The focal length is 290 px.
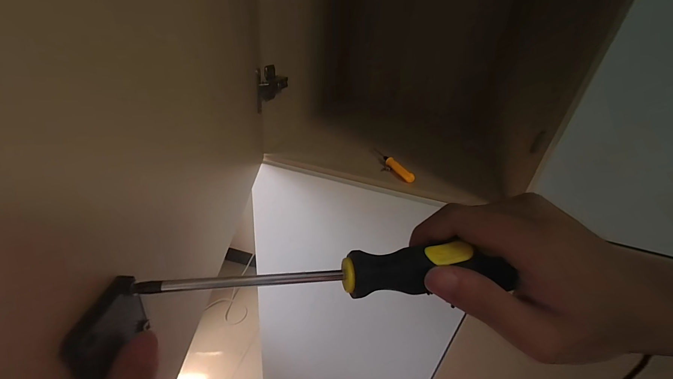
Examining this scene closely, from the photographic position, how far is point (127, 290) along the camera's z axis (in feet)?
0.41

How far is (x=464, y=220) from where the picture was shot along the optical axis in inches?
5.66

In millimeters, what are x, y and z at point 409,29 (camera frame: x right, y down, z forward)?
(184, -406, 727)

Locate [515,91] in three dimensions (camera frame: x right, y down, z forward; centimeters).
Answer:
(28.5, -15.6, 45.7)

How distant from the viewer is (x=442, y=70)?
2.154 ft

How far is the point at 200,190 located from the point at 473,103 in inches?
20.88

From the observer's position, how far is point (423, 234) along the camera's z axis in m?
0.16

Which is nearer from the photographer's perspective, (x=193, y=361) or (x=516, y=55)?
(x=516, y=55)

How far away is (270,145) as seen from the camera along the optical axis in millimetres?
517

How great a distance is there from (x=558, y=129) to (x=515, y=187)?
9.6 centimetres

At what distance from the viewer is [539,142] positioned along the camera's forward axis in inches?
14.24

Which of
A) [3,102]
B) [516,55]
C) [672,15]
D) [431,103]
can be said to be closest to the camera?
[672,15]

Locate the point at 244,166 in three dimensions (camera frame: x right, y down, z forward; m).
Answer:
(-0.155, -0.040, 0.484)

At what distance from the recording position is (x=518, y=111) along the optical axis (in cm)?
45.0

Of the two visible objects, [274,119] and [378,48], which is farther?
[378,48]

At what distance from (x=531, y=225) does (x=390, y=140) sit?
706 millimetres

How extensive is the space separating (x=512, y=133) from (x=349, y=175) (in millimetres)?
267

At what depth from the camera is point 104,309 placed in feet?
0.37

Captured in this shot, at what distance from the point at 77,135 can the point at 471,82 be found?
64.2 centimetres

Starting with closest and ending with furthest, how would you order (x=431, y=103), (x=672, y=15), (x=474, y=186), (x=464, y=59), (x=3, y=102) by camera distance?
(x=672, y=15) → (x=3, y=102) → (x=474, y=186) → (x=464, y=59) → (x=431, y=103)

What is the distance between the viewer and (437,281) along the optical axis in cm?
13.9

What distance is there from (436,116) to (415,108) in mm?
79

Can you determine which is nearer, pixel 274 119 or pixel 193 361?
pixel 274 119
